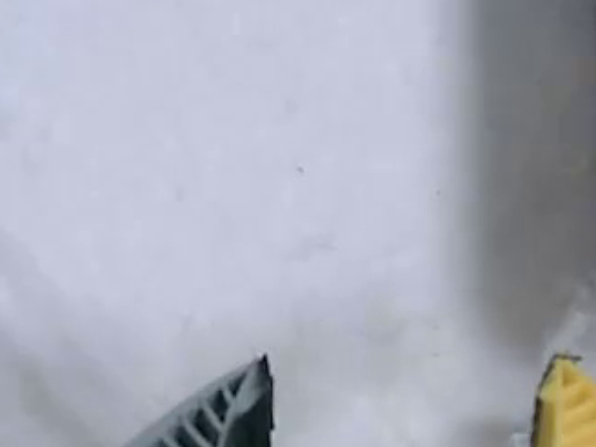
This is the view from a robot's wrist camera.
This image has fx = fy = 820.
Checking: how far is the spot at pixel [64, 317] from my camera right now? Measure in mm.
Approximately 218 mm.

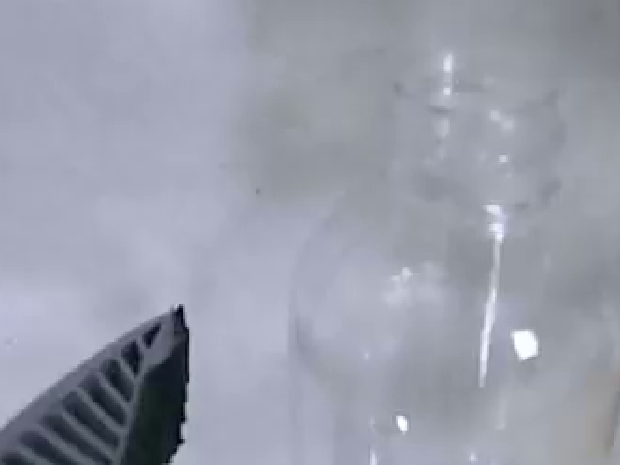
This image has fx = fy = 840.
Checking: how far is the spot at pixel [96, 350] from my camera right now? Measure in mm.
Approximately 136 mm.

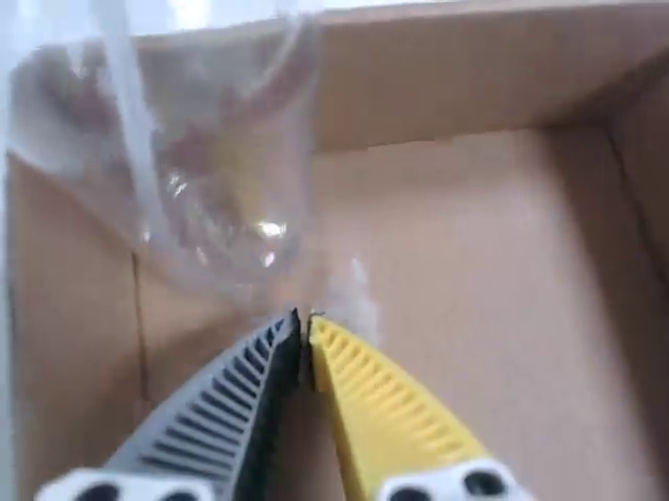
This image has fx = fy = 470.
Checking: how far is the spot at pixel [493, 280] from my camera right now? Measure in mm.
Approximately 168 mm.

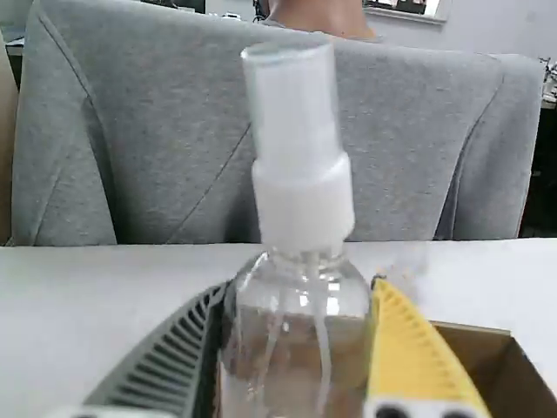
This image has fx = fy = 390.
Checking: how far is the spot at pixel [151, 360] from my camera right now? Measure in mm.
Approximately 89 mm.

